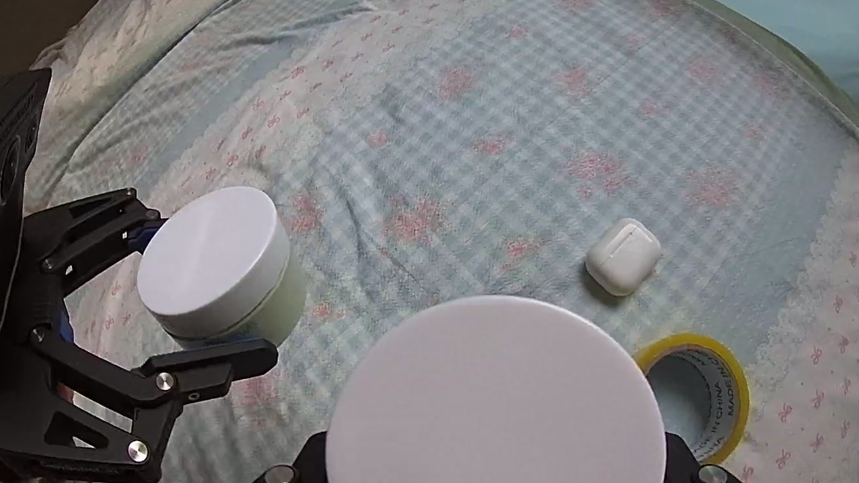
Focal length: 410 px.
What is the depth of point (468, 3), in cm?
36.9
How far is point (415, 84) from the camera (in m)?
0.341
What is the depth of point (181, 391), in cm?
11.2
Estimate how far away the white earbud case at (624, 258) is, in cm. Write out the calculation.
Physical size ~ 4.1 cm
Opposite edges: (603, 237), (645, 279)
Size in pixels = sqrt((645 - 603)**2 + (279 - 237)**2) = 59 px
Distance from the camera = focal length * physical size / size in pixels = 410 * 4.1 / 59 = 28.5 cm
